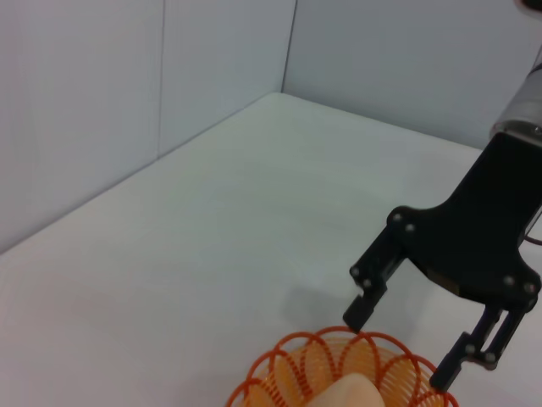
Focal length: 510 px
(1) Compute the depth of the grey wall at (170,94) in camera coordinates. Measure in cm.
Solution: Approx. 61.1 cm
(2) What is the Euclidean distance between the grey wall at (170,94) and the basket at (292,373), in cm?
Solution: Approx. 38.4 cm
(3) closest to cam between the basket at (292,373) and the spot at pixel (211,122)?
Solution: The basket at (292,373)
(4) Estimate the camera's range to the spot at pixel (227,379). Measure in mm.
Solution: Approx. 376 mm
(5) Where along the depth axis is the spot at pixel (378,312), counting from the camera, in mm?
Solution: Approx. 466 mm
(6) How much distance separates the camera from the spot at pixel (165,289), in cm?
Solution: Approx. 44.5 cm
